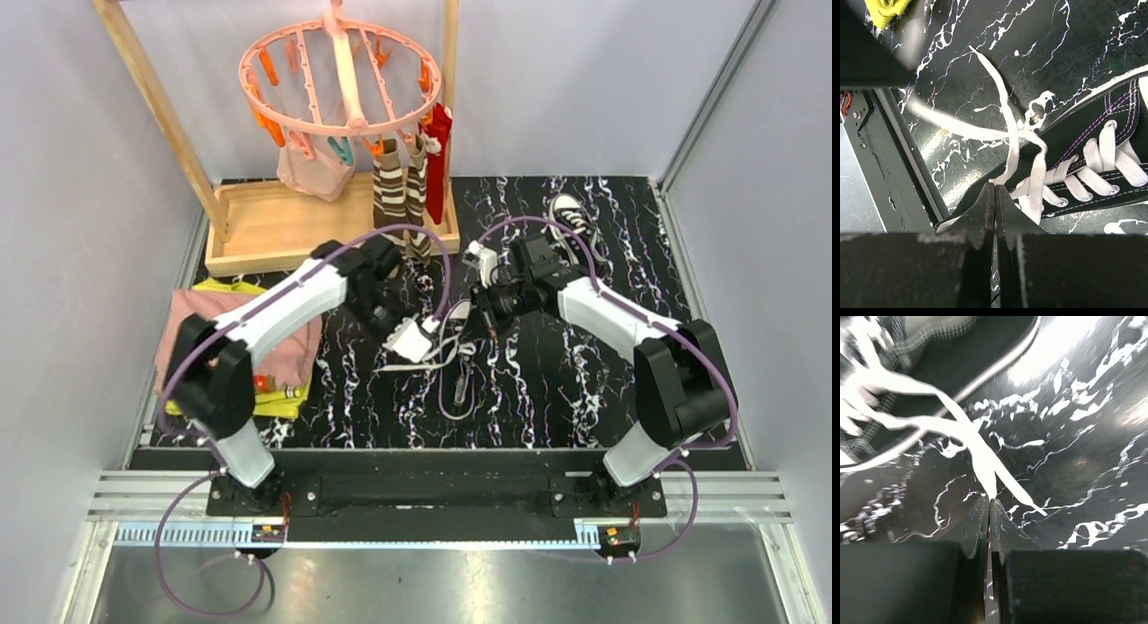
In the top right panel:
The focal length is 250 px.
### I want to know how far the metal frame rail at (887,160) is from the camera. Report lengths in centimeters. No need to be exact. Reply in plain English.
The distance between the lens and the metal frame rail at (887,160) is 41cm.

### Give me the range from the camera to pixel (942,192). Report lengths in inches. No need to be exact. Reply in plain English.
Pixel (942,192) lies at roughly 13in from the camera.

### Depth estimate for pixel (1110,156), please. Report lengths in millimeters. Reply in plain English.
The camera is separated from pixel (1110,156) by 154mm.

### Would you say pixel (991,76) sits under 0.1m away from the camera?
Nope

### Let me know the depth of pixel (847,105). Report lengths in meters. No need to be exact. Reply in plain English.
The distance from the camera to pixel (847,105) is 0.47m.

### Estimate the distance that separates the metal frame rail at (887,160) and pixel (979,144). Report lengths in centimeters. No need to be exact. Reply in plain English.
A straight line from the metal frame rail at (887,160) to pixel (979,144) would be 20cm long.

